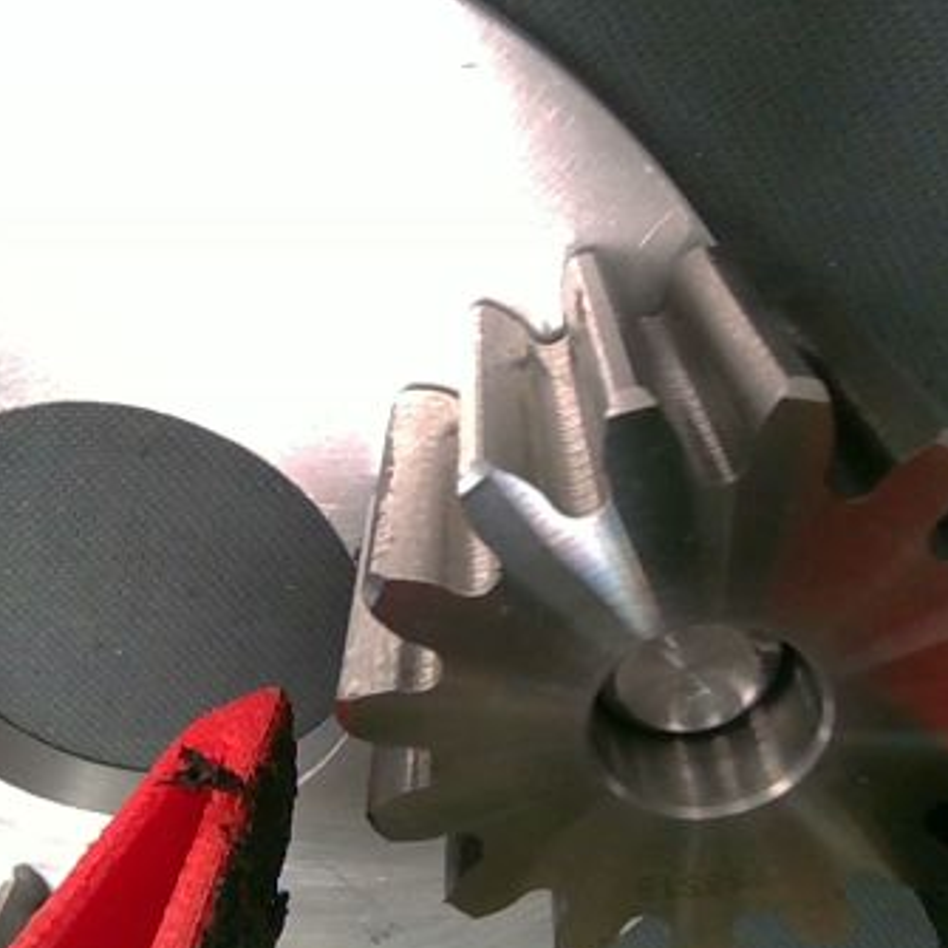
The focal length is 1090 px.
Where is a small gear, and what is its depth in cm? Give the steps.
Position in the image: (674, 680)
Edges: (389, 436), (936, 838)
Size in the image = √((936 - 389)² + (838 - 436)²) = 679 px
Physical size ≈ 5.1 cm
Distance = focal length × physical size / size in the image = 1090 × 5.1 / 679 = 8.2 cm
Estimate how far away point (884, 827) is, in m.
0.08
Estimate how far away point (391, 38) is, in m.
0.08
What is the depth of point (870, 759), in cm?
7.6
